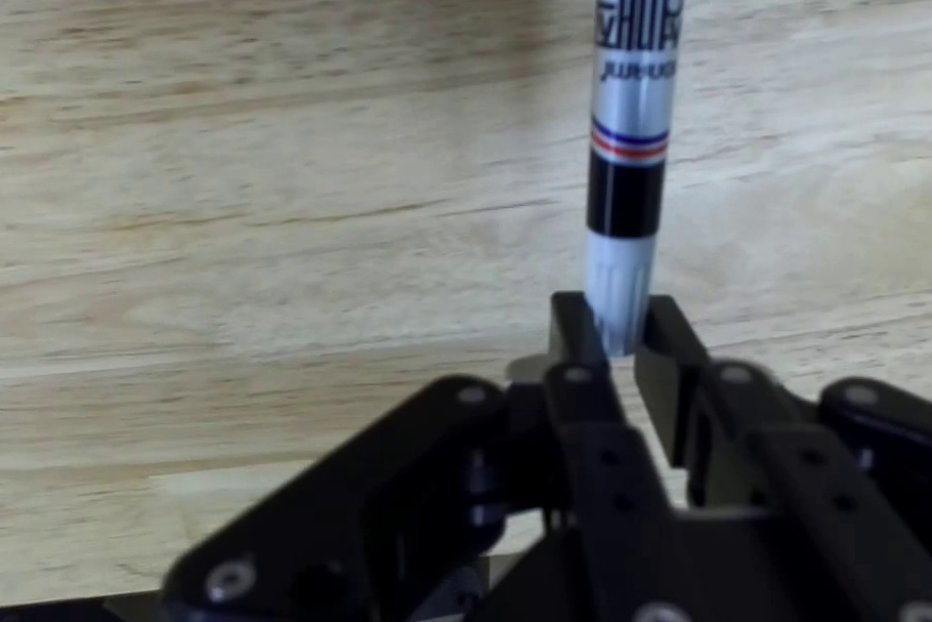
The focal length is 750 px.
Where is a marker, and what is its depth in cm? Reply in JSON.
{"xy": [635, 159], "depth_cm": 14.2}
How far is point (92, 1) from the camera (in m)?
0.209
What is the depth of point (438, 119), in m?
0.230
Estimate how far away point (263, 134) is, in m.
0.230
